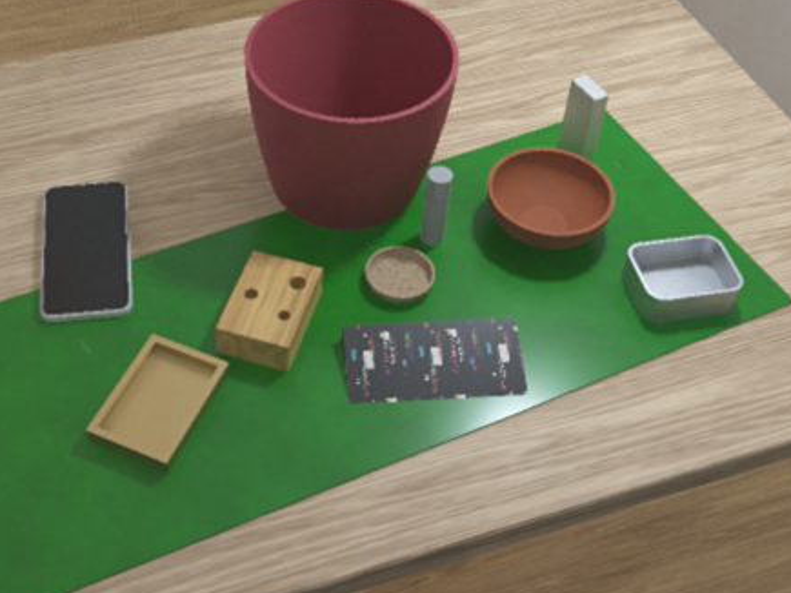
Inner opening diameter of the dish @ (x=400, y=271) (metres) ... 0.054
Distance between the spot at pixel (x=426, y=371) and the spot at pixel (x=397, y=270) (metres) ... 0.111
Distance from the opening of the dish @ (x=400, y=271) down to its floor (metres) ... 0.009
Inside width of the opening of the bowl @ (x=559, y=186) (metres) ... 0.101
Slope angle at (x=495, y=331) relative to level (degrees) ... 14
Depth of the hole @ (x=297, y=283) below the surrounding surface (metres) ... 0.011
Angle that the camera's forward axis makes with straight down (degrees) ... 41
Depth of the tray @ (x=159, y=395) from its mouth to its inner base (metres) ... 0.009
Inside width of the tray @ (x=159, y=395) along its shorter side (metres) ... 0.056
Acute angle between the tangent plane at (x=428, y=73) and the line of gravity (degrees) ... 7
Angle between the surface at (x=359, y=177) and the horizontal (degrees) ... 81
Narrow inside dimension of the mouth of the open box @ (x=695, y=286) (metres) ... 0.058
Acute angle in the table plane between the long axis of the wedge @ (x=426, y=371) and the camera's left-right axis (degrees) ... 7
